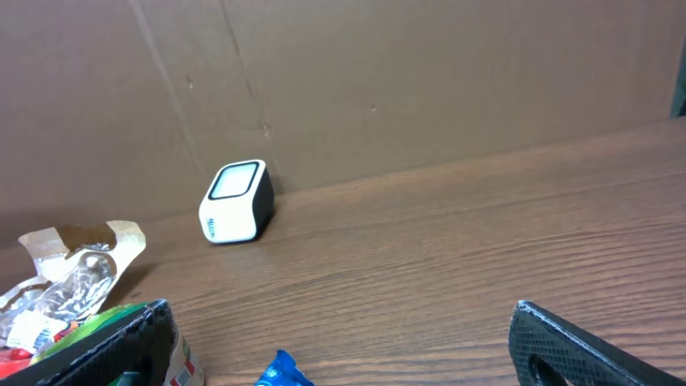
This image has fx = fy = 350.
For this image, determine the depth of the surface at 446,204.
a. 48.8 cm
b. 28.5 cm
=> a
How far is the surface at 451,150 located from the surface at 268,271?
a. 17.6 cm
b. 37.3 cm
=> b
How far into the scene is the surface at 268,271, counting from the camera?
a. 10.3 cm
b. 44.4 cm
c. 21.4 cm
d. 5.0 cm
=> b
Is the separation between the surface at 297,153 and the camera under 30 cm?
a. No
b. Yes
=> a
